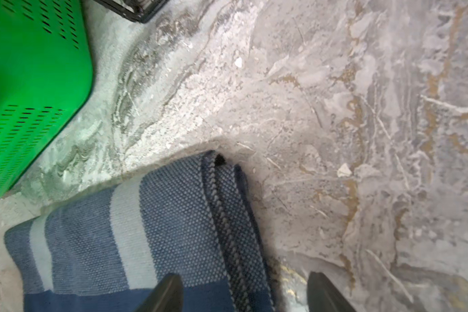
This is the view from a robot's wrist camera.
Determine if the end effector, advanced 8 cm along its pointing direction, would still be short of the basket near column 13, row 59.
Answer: Yes.
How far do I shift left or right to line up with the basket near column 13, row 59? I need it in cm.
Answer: 17.7 left
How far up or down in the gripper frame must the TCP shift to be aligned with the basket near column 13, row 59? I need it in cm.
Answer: 7.3 up
